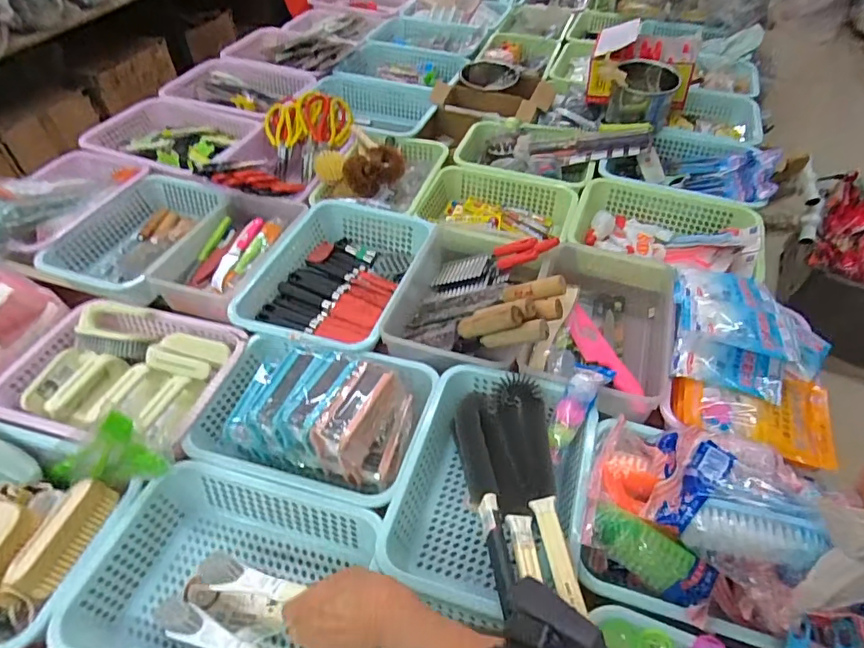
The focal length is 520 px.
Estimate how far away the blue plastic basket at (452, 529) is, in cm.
66.7
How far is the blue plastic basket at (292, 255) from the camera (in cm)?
92.9
